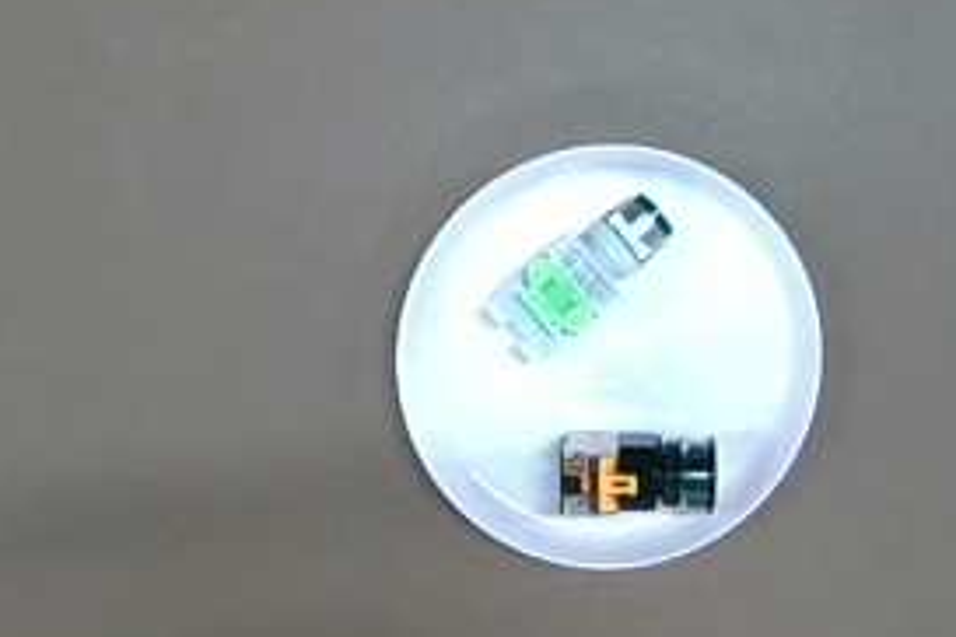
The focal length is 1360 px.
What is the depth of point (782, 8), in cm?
58.0
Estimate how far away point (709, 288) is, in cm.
59.7
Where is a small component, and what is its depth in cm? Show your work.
Position in the image: (614, 474)
Edge pixels: (562, 472), (716, 472)
Apparent size = 716 - 562 = 154 px
Physical size: about 6.6 cm
Distance from the camera = focal length * physical size / apparent size = 1360 * 6.6 / 154 = 58.3 cm
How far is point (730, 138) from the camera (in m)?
0.589
